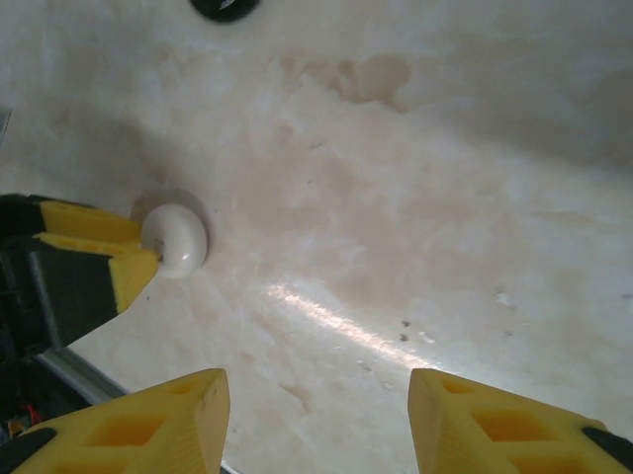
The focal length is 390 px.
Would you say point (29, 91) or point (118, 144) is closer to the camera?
point (118, 144)

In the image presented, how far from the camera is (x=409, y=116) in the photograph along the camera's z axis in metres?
0.196

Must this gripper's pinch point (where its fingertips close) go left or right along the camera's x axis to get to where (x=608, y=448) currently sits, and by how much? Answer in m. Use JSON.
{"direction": "right", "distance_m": 0.043}

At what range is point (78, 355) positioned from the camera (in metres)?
0.340

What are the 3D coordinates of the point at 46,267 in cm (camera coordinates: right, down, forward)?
(-13.0, 1.3, 18.6)

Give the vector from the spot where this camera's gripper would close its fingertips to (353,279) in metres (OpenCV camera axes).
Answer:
(0.020, -0.013, 0.128)

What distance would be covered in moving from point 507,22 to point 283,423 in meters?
0.258

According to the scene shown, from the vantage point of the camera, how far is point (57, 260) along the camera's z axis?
0.620 feet

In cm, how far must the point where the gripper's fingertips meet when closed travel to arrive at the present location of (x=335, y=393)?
15.5

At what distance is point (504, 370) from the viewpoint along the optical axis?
0.635ft

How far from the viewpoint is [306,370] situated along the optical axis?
0.798 ft

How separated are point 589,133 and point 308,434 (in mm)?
226

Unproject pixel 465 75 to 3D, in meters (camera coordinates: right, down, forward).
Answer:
(0.070, -0.079, 0.183)

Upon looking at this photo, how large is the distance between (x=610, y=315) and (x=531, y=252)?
0.042 meters

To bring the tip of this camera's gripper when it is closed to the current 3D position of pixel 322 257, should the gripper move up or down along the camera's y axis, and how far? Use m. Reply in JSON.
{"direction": "up", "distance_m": 0.026}

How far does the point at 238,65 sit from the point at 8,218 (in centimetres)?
15.5

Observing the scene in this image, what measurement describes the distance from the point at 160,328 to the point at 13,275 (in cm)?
12.4

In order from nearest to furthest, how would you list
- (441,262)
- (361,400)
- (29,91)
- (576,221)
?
(576,221)
(441,262)
(361,400)
(29,91)

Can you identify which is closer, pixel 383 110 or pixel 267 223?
pixel 383 110

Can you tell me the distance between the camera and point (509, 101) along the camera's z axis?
177 mm

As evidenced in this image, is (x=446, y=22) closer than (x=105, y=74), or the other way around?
(x=446, y=22)

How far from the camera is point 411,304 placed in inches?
8.23

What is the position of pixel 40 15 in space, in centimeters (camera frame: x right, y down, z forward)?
(-21.7, -17.7, 30.2)

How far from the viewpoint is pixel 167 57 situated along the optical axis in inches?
10.04

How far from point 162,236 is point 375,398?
0.167 meters

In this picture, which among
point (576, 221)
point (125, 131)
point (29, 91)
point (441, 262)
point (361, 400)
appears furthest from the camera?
point (29, 91)

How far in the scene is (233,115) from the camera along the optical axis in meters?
0.240
